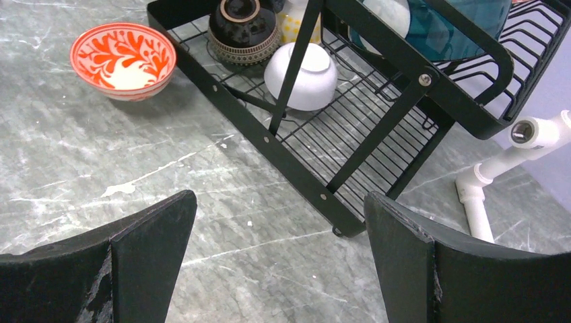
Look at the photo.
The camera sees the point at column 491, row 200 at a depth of 478 mm.
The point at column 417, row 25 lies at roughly 187 mm from the camera.
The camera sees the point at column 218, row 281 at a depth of 313 mm.
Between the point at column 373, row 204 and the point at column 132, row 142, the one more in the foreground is the point at column 373, row 204.
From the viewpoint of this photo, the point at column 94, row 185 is 326 mm away.
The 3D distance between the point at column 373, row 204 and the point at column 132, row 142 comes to 332 mm.
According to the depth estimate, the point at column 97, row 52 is 362 mm from the camera.
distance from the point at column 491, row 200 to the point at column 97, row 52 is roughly 619 mm
